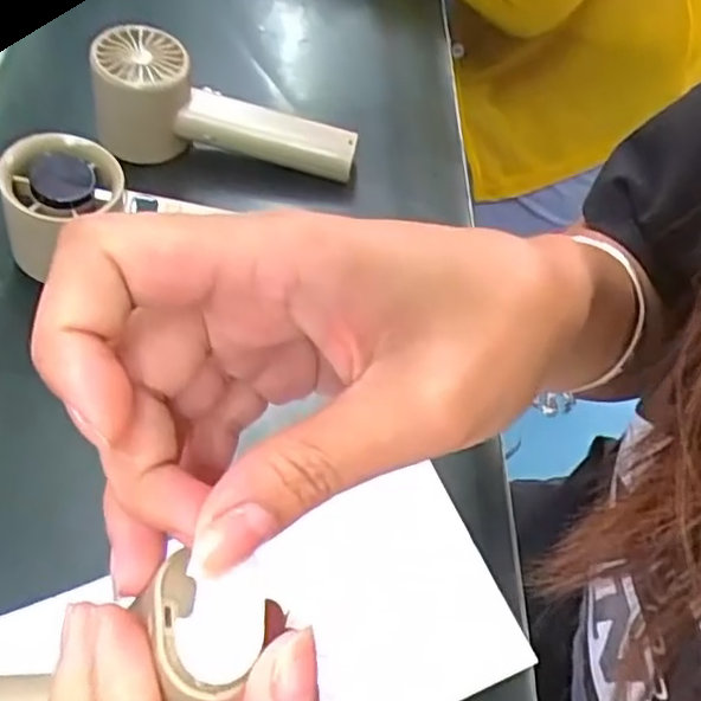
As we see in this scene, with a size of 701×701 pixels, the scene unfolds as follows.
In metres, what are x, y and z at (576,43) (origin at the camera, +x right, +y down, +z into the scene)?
(0.196, -0.266, 0.637)

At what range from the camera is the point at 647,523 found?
222 millimetres

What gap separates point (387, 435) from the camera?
0.154 metres

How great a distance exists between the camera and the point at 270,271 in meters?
0.146

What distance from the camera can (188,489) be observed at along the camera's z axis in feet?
0.527

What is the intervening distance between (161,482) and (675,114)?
0.788 feet

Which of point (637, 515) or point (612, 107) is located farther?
point (612, 107)

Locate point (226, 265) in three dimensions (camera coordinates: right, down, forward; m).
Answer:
(-0.025, -0.017, 0.146)

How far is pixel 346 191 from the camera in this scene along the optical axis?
455mm

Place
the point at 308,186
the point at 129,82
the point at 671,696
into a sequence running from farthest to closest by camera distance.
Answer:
the point at 308,186, the point at 129,82, the point at 671,696

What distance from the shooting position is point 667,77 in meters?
0.716

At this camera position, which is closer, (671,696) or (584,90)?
(671,696)

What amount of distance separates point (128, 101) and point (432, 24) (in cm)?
26.5

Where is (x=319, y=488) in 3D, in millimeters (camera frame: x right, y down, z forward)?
(-7, 29, 156)

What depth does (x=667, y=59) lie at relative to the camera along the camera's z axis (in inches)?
27.30

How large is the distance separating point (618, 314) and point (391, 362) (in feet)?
0.494

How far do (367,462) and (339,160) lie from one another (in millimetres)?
318

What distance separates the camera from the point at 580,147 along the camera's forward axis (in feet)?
2.589

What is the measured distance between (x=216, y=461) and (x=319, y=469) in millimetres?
48

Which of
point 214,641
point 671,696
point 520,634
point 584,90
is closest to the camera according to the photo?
point 214,641

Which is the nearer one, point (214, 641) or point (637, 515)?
point (214, 641)

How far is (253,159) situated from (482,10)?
0.897 ft

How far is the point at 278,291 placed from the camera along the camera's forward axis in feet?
0.482
